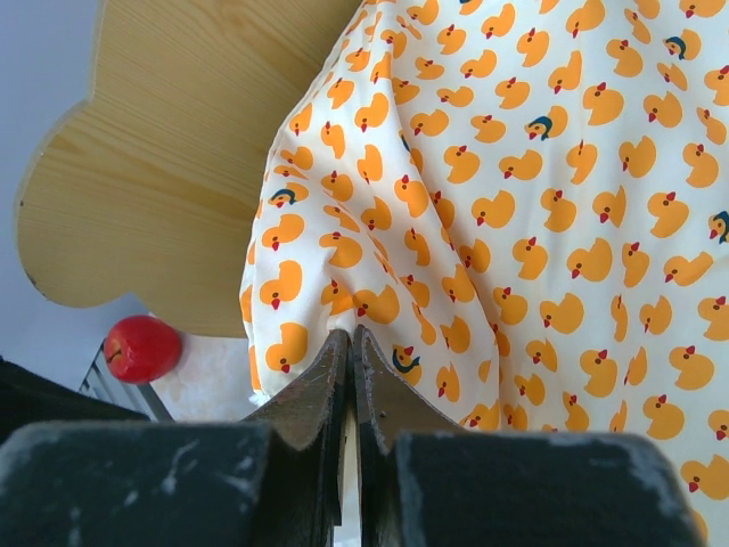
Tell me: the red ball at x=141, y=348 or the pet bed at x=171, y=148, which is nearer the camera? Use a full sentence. Of the red ball at x=141, y=348 and the pet bed at x=171, y=148, the shallower in depth is the pet bed.
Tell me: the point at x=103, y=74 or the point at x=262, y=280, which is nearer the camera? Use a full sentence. Of the point at x=103, y=74 and the point at x=262, y=280, the shallower in depth is the point at x=262, y=280.
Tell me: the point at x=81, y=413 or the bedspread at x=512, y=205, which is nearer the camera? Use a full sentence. Of the point at x=81, y=413 and the bedspread at x=512, y=205, the shallower in depth is the bedspread at x=512, y=205.
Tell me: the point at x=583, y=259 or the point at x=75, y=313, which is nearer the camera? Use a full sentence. Of the point at x=583, y=259 and the point at x=75, y=313, the shallower in depth is the point at x=583, y=259.
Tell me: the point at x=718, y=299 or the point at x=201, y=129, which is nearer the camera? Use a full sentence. Of the point at x=718, y=299 and the point at x=201, y=129, the shallower in depth is the point at x=718, y=299.
